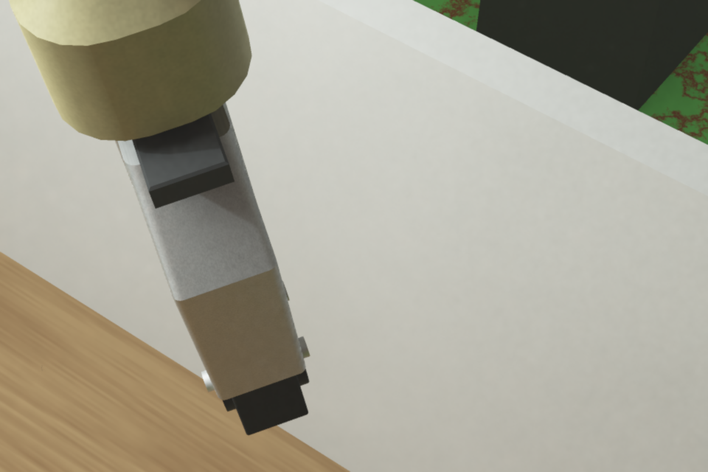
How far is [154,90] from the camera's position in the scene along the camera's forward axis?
26.4 cm

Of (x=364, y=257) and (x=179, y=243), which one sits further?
(x=364, y=257)

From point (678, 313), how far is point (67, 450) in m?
0.313

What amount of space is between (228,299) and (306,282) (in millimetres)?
362

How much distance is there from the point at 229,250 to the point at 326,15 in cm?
27.4

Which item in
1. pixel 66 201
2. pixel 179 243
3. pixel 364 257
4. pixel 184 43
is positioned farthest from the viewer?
pixel 66 201

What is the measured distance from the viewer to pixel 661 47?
1.853 m

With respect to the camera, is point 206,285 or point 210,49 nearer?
point 210,49

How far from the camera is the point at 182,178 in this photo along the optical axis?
0.273 metres

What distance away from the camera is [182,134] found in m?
0.278

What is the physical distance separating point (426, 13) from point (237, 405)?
0.214m

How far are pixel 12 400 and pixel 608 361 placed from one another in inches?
11.93

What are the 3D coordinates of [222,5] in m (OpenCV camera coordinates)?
(-0.021, -0.037, 0.261)

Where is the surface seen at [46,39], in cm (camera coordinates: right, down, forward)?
(-4.8, -3.1, 25.4)

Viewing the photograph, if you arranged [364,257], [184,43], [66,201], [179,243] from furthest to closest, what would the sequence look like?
[66,201], [364,257], [179,243], [184,43]

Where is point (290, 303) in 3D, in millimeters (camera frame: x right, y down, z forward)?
(-26, 28, 673)

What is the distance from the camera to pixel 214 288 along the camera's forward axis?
288mm

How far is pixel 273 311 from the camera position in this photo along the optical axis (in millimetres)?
307

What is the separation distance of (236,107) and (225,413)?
18.7 cm

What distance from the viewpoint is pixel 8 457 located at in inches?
28.51

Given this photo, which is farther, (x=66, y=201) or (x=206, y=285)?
(x=66, y=201)

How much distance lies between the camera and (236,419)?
74.4 centimetres

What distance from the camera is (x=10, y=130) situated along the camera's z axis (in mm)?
726
